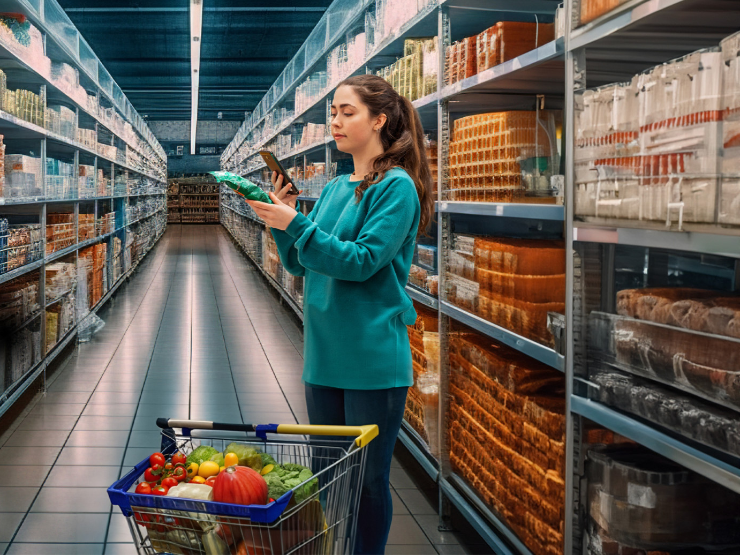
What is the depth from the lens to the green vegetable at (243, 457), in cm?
162.3
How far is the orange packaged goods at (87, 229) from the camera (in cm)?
798.8
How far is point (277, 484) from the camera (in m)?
1.495
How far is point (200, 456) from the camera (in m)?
1.637
